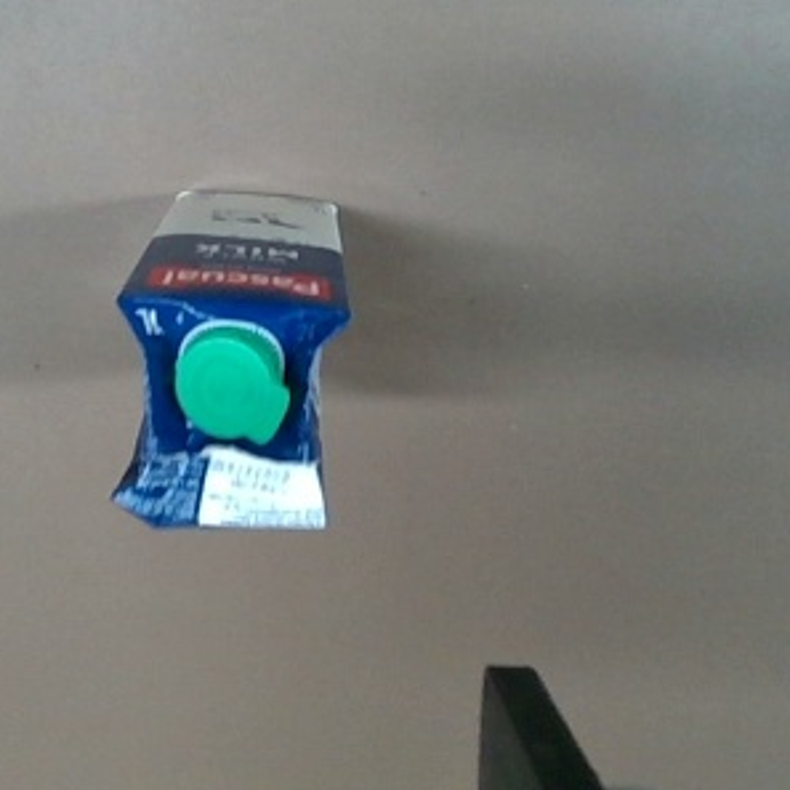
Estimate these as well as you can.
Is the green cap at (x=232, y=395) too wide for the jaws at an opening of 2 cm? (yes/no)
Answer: yes
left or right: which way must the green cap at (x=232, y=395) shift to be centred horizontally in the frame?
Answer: right
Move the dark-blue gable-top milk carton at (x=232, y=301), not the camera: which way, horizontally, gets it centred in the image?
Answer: right
